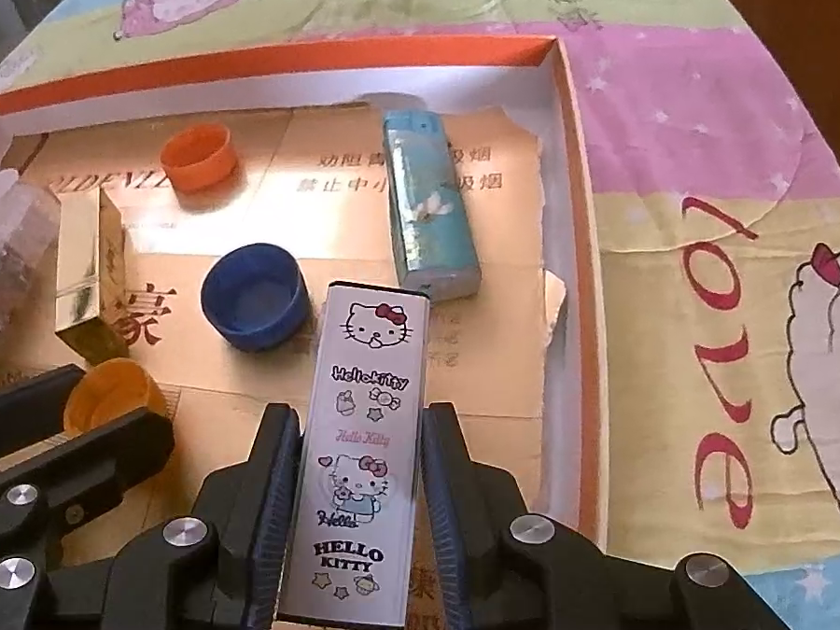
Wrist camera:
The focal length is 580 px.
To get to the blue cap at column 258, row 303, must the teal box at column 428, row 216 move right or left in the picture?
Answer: left
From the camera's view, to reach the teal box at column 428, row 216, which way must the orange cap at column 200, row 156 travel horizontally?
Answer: right
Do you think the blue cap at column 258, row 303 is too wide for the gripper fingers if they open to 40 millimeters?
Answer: no
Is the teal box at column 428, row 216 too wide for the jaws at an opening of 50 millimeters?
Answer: no
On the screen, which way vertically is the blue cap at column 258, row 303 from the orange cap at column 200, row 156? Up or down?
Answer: down
